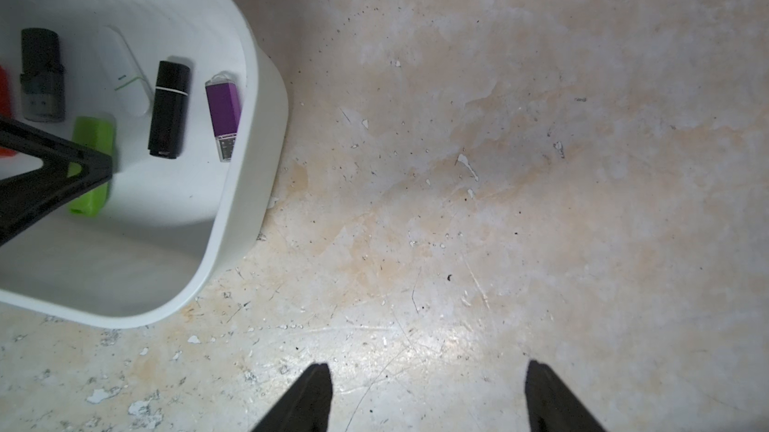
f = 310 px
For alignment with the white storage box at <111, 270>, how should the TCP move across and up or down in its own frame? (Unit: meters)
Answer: The gripper should go 0.175 meters left and 0.022 meters down.
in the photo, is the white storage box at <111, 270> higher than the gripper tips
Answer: Yes.
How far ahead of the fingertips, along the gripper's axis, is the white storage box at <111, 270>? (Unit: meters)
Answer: Roughly 0.080 meters ahead of the tips.
